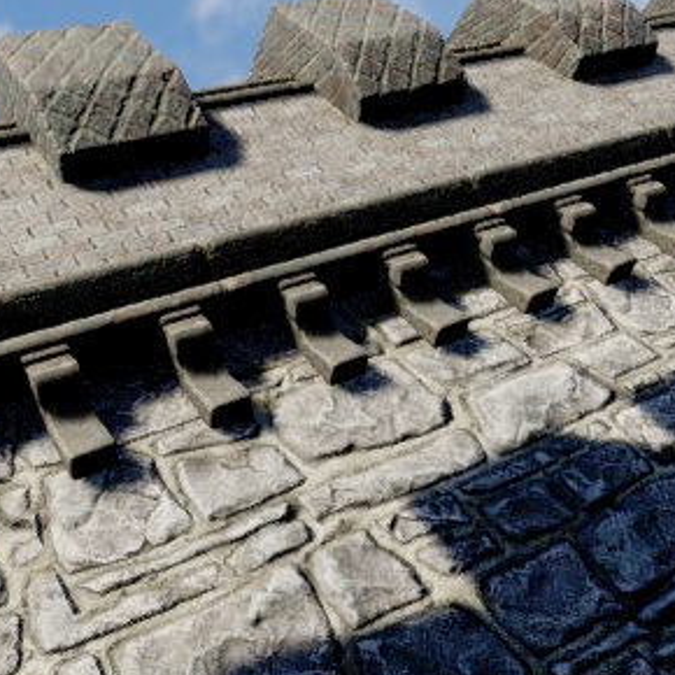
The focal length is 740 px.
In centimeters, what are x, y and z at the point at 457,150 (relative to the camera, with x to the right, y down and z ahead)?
(111, -174, 762)

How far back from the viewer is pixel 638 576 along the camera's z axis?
4715 millimetres

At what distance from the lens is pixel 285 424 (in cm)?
522

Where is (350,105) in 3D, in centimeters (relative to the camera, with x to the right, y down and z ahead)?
(8, -222, 776)

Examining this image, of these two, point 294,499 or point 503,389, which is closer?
point 294,499

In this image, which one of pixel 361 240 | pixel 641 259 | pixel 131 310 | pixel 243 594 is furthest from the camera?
pixel 641 259

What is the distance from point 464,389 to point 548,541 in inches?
54.6

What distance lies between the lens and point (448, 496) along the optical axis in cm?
495

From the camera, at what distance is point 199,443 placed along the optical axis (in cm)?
496

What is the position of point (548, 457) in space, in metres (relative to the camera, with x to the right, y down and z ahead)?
(1.47, 0.88, 5.38)

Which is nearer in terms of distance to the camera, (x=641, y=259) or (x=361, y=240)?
(x=361, y=240)

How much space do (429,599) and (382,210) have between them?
136 inches

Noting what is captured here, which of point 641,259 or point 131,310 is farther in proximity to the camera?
point 641,259

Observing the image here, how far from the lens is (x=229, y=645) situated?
3.89m

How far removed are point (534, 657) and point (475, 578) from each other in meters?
0.56

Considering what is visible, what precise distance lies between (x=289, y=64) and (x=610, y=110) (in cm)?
350

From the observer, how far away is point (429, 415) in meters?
5.52

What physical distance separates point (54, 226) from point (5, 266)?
0.59 metres

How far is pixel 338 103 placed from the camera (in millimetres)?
7909

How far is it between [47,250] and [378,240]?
262cm

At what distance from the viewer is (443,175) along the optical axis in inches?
283

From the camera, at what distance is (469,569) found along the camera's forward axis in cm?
454

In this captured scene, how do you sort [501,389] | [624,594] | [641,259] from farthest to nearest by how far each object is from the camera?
[641,259] > [501,389] > [624,594]
